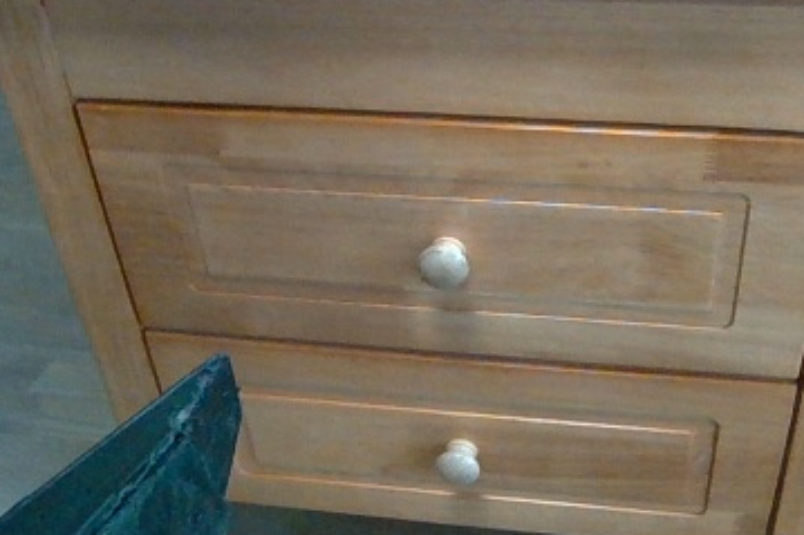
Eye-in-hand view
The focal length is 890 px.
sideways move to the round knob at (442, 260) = Left 47 millimeters
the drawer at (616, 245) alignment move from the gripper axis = Right 41 millimeters / down 182 millimeters
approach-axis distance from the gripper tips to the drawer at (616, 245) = 291 millimeters
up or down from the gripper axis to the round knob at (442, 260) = Down
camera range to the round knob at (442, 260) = 450 millimeters
